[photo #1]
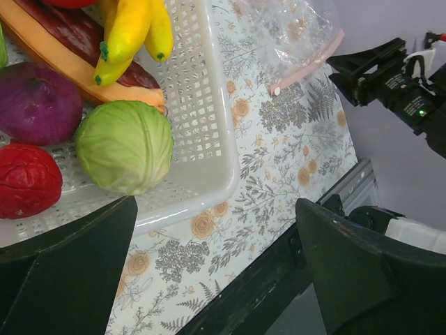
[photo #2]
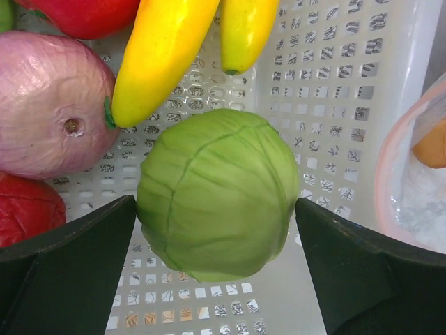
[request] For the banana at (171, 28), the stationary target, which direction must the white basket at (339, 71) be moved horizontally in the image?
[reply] left
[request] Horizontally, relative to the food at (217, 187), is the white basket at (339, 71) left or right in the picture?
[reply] right
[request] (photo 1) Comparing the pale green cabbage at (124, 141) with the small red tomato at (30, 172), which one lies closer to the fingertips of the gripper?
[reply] the pale green cabbage
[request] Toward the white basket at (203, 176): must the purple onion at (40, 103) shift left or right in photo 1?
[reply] right
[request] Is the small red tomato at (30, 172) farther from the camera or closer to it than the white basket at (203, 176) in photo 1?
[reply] closer
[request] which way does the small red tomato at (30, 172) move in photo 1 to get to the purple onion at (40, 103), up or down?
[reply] up
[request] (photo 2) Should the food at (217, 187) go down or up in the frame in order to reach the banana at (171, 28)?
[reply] up
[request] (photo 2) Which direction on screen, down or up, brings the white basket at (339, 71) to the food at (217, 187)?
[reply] down
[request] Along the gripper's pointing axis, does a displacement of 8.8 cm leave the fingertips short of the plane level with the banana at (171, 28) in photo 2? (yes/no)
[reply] no
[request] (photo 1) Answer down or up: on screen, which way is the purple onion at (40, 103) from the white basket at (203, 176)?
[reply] up
